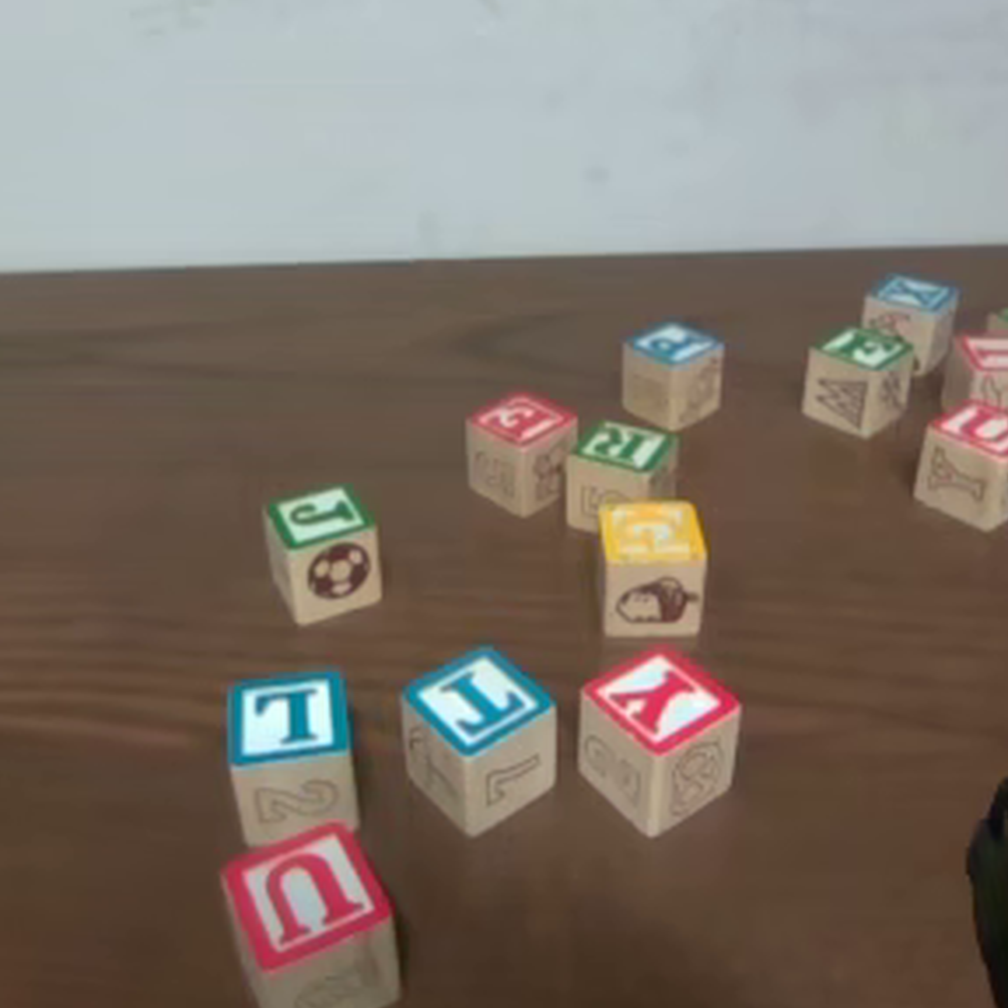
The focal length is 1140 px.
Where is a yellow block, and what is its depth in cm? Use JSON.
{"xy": [656, 533], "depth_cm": 35.0}
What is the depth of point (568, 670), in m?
0.343
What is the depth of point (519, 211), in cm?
60.6
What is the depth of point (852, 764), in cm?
30.7
